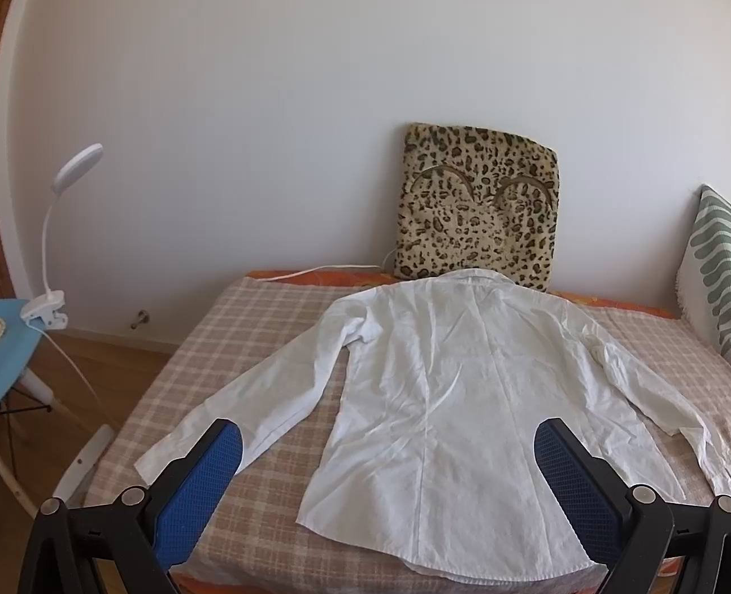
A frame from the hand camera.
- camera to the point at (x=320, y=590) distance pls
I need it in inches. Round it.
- 9in
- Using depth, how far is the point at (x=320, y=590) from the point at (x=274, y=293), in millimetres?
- 534mm
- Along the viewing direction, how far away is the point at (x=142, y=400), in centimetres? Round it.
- 40cm
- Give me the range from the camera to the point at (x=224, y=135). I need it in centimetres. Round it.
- 71cm
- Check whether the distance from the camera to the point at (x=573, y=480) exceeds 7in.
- no
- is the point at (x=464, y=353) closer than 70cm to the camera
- yes
